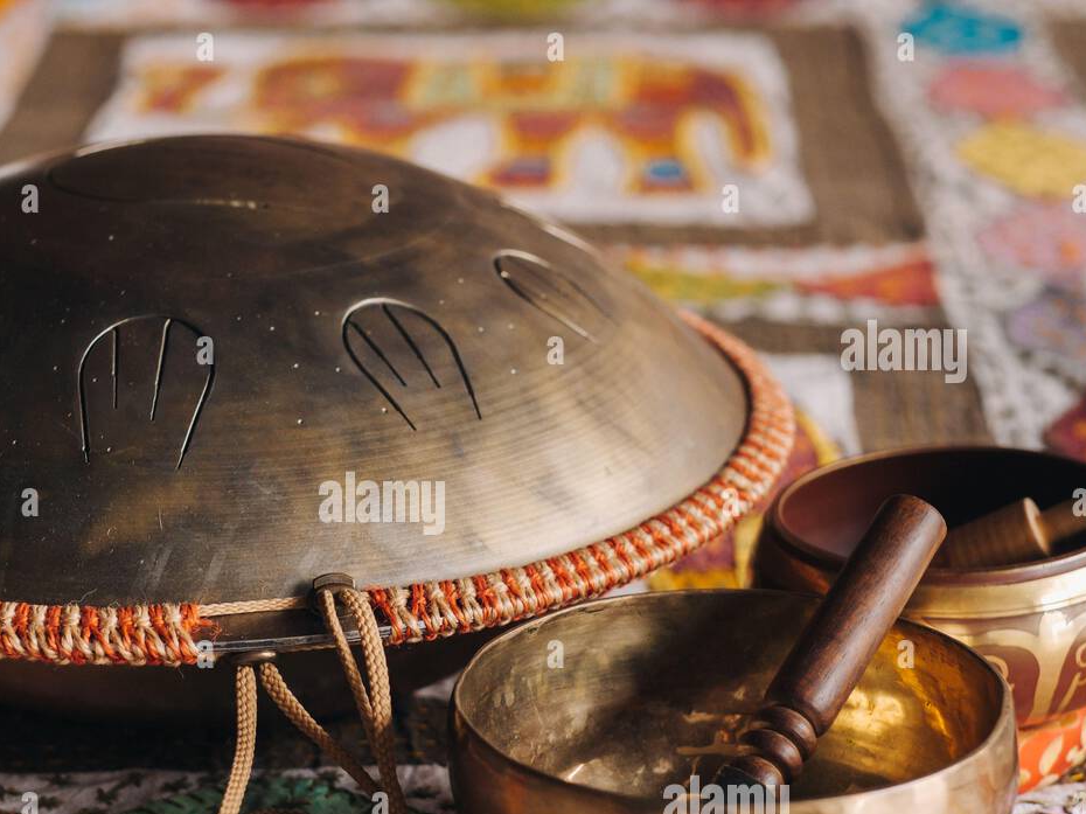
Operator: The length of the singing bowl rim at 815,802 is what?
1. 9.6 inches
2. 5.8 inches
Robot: 2
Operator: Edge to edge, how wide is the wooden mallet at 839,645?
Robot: 0.8 inches
